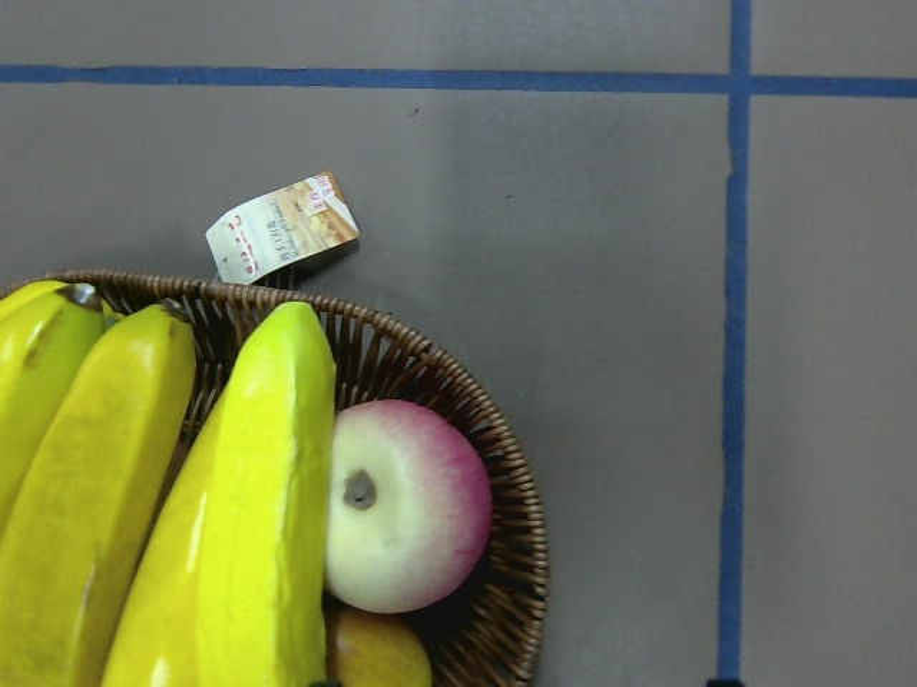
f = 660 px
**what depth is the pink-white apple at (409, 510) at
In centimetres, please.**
23.3 cm.

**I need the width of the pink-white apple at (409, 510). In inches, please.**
2.4 in.

